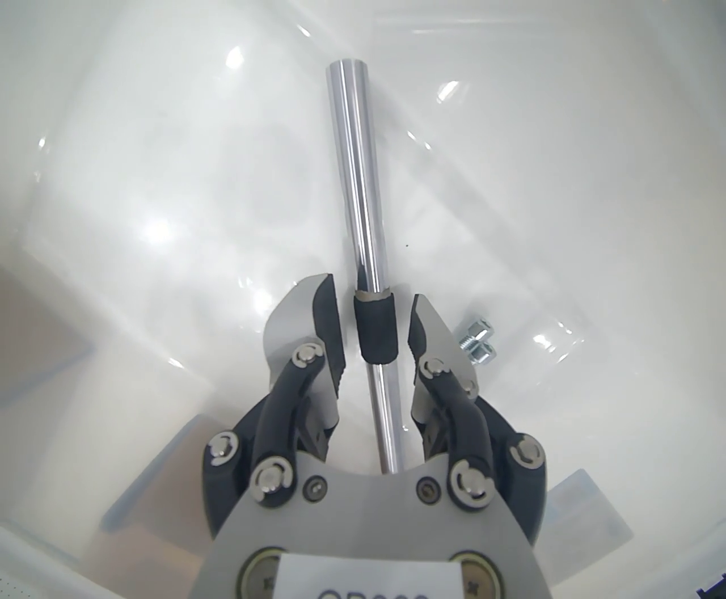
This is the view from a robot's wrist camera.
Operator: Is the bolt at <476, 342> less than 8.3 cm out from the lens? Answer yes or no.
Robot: no
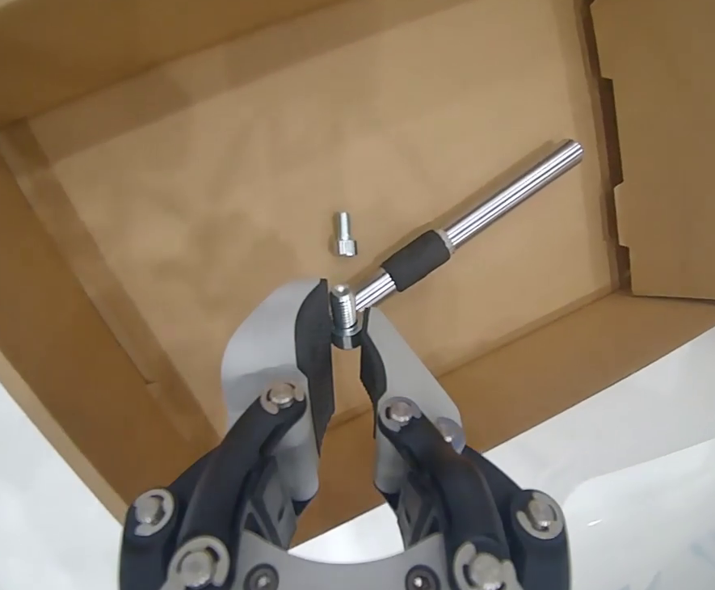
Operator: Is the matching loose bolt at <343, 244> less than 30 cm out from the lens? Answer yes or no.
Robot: yes
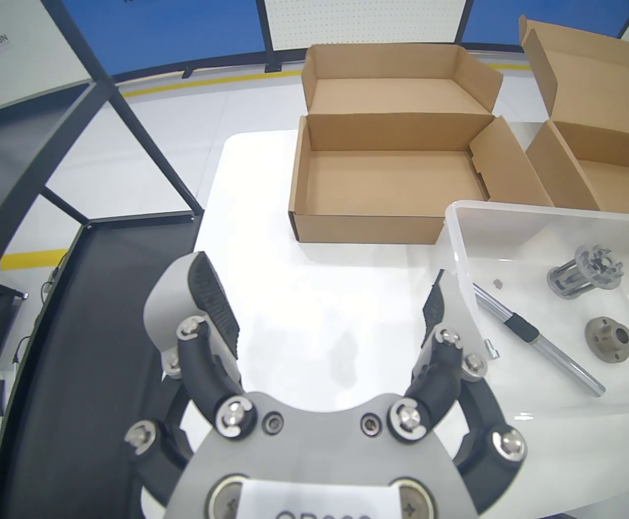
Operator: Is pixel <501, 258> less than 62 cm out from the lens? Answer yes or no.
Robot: yes
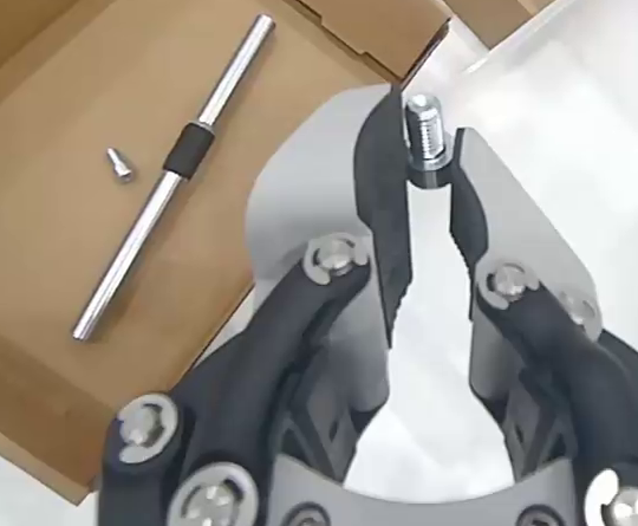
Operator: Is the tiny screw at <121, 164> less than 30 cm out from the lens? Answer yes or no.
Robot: no
